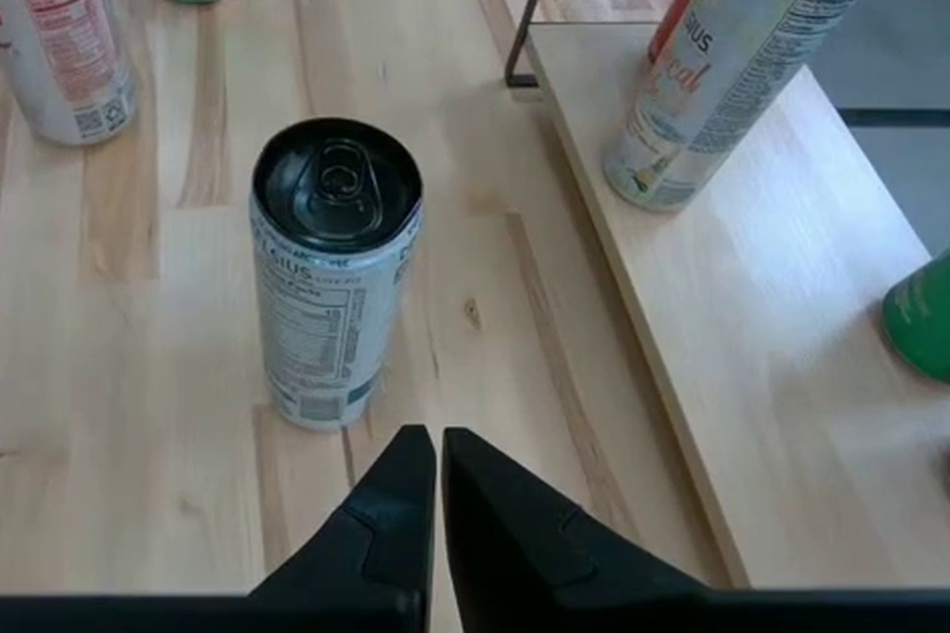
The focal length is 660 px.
To pick up the slim dark-topped can located at <336, 209>, how wide is it across?
Answer: About 51 mm
From where this photo was taken, how far away is the slim dark-topped can located at <336, 209>?
Answer: About 207 mm
Please tell me the depth of the silver-white can located at <53, 29> as seen from the camera.
Answer: About 326 mm
